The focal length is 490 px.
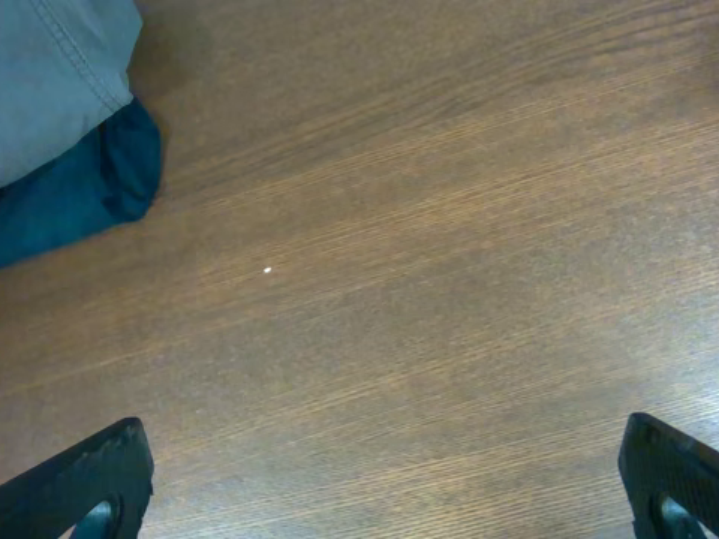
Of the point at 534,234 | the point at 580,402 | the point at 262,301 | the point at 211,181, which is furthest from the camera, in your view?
the point at 211,181

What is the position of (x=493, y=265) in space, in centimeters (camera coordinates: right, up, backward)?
(9.0, 0.2, -32.2)

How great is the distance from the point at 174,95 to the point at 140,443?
359 millimetres

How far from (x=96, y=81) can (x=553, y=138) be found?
306mm

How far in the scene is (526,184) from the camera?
32.8 centimetres

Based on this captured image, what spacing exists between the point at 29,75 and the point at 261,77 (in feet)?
0.490

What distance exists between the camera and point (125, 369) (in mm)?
355

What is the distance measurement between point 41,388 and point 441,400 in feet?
0.945

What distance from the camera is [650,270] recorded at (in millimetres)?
302

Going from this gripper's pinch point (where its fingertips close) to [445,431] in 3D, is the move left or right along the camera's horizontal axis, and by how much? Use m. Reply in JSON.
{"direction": "right", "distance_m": 0.050}

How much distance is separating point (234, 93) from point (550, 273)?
0.272 metres

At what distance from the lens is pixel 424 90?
1.164 ft

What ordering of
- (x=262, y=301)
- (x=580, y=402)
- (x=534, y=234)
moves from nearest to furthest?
(x=580, y=402) → (x=534, y=234) → (x=262, y=301)

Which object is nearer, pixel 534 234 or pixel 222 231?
pixel 534 234

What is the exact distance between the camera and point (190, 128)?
384 millimetres

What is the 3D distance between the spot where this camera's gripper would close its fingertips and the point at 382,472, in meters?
0.236

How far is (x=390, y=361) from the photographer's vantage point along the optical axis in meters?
0.322

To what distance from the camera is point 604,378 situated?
0.296 metres

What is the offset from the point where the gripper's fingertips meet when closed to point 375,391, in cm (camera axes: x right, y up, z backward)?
(0.6, -4.6, -22.5)

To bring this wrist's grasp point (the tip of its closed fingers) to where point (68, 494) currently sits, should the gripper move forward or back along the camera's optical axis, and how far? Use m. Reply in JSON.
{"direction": "back", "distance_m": 0.021}

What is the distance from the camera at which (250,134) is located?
37.3 cm

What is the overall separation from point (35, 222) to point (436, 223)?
0.284 metres

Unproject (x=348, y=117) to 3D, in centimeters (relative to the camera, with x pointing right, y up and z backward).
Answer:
(-0.8, 11.3, -36.2)

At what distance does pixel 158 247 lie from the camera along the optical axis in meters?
0.369

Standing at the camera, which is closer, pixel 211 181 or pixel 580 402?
pixel 580 402

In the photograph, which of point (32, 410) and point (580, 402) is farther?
point (32, 410)

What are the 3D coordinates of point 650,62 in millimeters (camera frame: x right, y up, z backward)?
(205, 146, -328)
